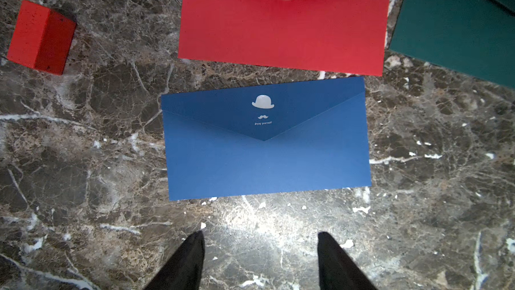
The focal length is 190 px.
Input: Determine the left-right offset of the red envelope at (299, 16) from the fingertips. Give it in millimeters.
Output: About 47 mm to the right, I think.
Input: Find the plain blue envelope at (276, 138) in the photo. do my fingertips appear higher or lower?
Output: In the photo, the fingertips appear lower than the plain blue envelope at (276, 138).
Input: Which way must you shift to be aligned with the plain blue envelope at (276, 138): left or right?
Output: Right!
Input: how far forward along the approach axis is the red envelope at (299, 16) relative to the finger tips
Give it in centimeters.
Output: Estimated 17.4 cm.
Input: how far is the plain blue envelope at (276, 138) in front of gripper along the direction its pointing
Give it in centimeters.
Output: That'd be 12.1 cm.
